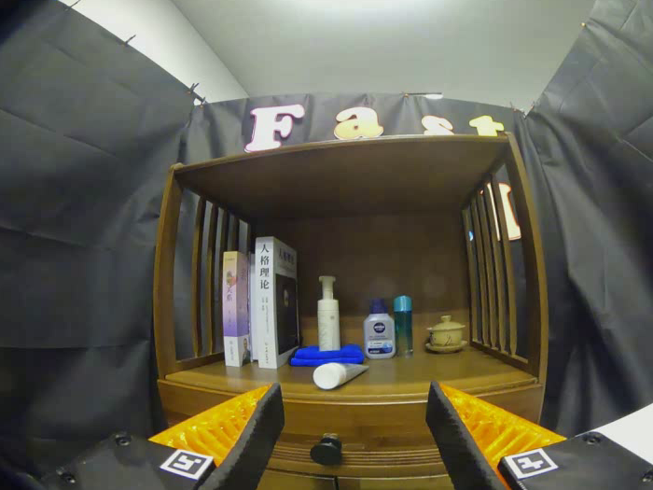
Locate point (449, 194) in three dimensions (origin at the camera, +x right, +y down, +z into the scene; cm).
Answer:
(26.1, -12.9, 61.4)

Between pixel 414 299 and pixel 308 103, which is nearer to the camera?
pixel 414 299

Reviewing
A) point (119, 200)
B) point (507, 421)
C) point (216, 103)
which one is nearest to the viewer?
point (507, 421)

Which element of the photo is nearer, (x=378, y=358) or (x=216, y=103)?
(x=378, y=358)

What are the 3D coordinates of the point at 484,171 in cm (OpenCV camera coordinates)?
(28.3, -16.1, 49.2)

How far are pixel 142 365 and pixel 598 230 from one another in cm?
175.2

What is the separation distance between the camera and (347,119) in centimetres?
192.8

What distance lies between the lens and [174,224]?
47.6 centimetres

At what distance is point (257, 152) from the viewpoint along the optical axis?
471 mm

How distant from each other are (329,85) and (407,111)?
131.0cm

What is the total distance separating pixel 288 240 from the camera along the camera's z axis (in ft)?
2.586

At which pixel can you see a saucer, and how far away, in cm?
[446,348], 54.9 cm

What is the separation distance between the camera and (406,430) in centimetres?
29.5

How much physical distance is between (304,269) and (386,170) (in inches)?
14.22

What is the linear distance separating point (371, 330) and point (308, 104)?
199.0cm

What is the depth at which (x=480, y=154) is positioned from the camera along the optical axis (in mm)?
437

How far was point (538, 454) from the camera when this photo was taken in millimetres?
51

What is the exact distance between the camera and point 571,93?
98.9 centimetres
